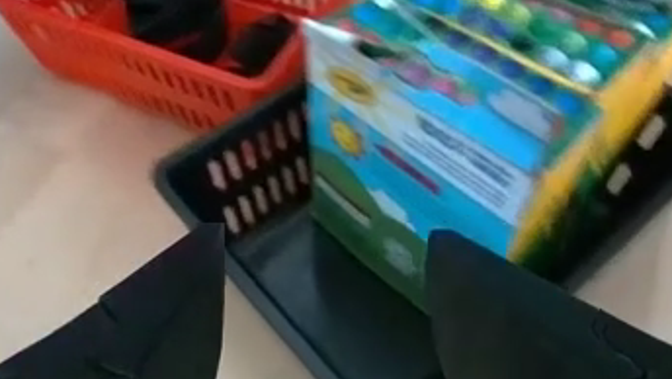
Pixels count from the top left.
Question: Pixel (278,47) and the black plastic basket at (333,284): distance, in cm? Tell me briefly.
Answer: The distance from pixel (278,47) to the black plastic basket at (333,284) is 10.8 centimeters.

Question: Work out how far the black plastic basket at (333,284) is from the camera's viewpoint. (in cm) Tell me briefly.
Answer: In this image, the depth of the black plastic basket at (333,284) is roughly 23.9 centimeters.

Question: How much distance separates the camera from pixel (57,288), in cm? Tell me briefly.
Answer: The z-distance from the camera to pixel (57,288) is 23.5 centimeters.

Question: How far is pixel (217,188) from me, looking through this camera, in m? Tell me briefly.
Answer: Relative to the camera, pixel (217,188) sits at a depth of 0.218 meters.

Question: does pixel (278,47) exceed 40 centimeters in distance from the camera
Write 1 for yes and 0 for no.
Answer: 0

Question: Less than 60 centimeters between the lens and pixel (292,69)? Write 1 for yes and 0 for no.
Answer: 1

